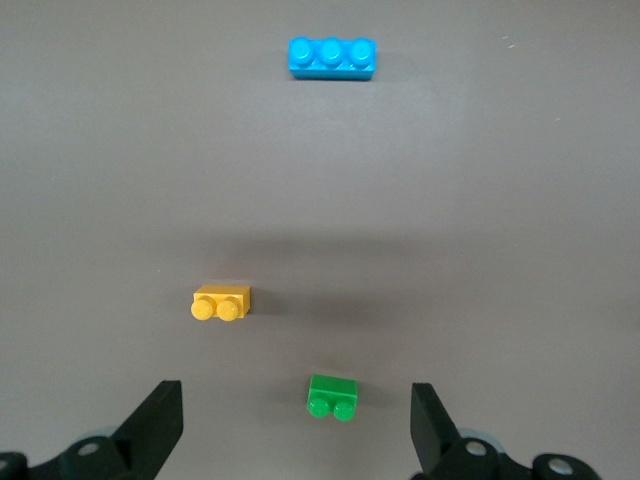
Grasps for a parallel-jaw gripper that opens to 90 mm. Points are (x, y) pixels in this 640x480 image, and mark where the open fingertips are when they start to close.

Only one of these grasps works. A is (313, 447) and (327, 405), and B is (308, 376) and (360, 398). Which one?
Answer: B

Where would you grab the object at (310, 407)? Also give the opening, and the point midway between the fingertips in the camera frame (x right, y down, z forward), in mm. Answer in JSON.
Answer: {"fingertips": [[302, 394], [361, 400]], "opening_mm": 78, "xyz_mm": [12, 204, 516]}

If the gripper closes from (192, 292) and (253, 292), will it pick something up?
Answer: Yes

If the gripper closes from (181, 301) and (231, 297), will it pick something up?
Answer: No

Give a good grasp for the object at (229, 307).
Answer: [[189, 303], [257, 298]]

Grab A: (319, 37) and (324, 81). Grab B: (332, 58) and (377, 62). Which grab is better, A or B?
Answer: A

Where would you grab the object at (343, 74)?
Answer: [[331, 84], [332, 34]]

